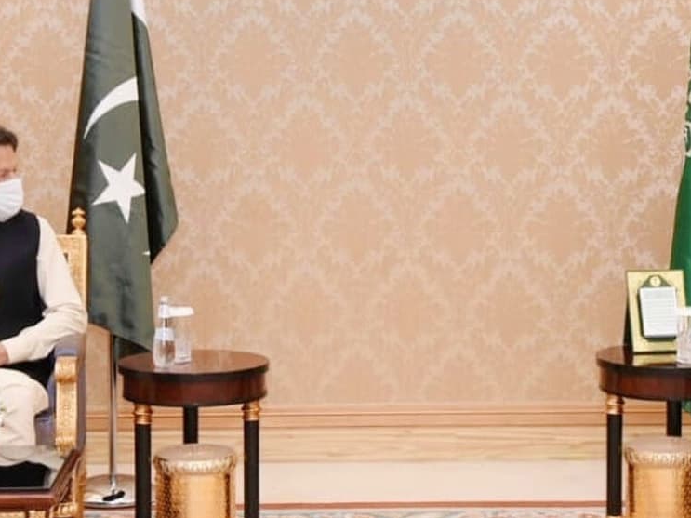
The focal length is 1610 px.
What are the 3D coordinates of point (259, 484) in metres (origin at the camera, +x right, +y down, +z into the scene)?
(-0.31, 0.80, 5.69)

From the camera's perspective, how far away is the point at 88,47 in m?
6.37

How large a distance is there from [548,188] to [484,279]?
0.49 metres

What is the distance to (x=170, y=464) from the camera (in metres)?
5.13

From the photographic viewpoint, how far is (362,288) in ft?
23.5

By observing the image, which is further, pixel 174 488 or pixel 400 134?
pixel 400 134

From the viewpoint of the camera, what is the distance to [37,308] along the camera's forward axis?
5410mm

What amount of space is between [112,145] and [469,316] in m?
1.83

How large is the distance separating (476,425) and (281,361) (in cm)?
92

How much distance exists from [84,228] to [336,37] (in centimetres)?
157

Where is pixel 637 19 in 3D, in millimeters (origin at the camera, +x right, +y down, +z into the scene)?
(1278, -1050, 7008)

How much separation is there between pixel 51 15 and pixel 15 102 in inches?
16.2

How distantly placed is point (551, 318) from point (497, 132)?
34.1 inches

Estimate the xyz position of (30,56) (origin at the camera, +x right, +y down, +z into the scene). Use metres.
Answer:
(-1.37, -0.88, 7.04)

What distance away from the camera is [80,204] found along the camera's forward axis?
628 centimetres

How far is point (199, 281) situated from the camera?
23.5 ft

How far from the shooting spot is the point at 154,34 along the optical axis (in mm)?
7051

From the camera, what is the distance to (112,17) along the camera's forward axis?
6.36 metres

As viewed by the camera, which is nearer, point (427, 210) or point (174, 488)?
point (174, 488)

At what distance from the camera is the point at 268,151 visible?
23.3 ft
